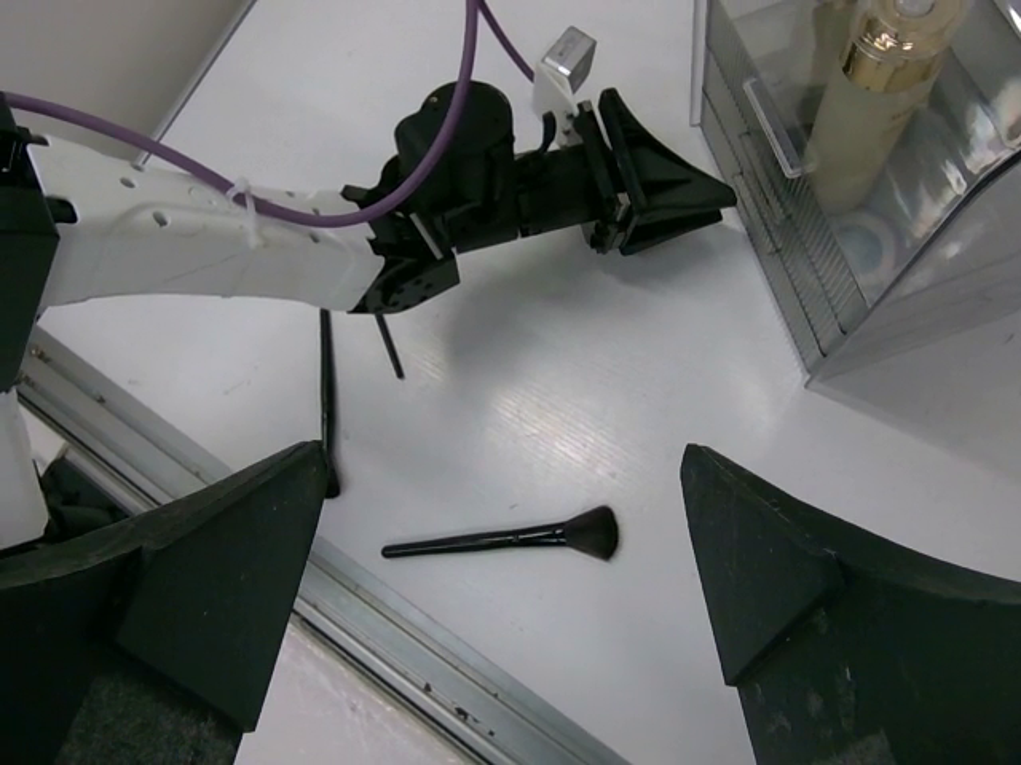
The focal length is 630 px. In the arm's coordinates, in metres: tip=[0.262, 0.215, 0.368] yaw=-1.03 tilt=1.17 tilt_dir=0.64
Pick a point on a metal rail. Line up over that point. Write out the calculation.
Metal rail: pixel (399, 638)
Where the gripper would land: (629, 528)
Gap right in the picture ~ -0.186 m
Gap up in the picture ~ -0.084 m
Picture right, in the arm's axes = (cos(yaw), sin(yaw)) = (cos(-1.03), sin(-1.03)) = (0.515, -0.857)
Picture up, in the arm's axes = (-sin(yaw), cos(yaw)) = (0.857, 0.515)
Move = gap right * picture right + gap up * picture up = -0.186 * (0.515, -0.857) + (-0.084) * (0.857, 0.515) = (-0.168, 0.116) m
Goal = tip + move = (0.262, 0.215) + (-0.168, 0.116) = (0.094, 0.331) m
Length of the move = sqrt((-0.168)**2 + 0.116**2) = 0.204 m
Lined up to begin with (within 0.02 m)? 0.204 >= 0.02, so no
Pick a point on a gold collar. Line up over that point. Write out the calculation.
Gold collar: pixel (870, 80)
Where the gripper would land: (629, 528)
Gap right in the picture ~ 0.139 m
Gap up in the picture ~ 0.186 m
Picture right, in the arm's axes = (cos(yaw), sin(yaw)) = (cos(-1.03), sin(-1.03)) = (0.515, -0.857)
Picture up, in the arm's axes = (-sin(yaw), cos(yaw)) = (0.857, 0.515)
Move = gap right * picture right + gap up * picture up = 0.139 * (0.515, -0.857) + 0.186 * (0.857, 0.515) = (0.231, -0.023) m
Goal = tip + move = (0.262, 0.215) + (0.231, -0.023) = (0.493, 0.192) m
Length of the move = sqrt(0.231**2 + (-0.023)**2) = 0.232 m
Lined up to begin with (within 0.02 m)? 0.232 >= 0.02, so no
